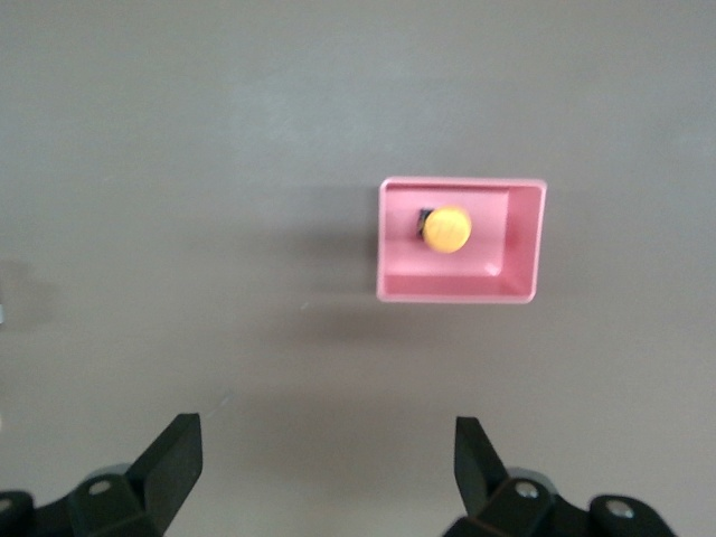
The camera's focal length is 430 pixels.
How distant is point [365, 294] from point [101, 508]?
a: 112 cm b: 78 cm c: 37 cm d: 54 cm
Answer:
c
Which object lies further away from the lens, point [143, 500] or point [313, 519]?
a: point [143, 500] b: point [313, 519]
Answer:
b
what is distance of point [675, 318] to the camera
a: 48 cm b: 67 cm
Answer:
a
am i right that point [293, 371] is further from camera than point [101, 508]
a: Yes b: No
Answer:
a
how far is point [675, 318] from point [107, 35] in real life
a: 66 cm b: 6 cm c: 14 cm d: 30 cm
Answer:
a
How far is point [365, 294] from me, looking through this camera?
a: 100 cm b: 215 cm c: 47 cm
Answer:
c
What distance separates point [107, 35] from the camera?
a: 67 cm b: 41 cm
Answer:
b
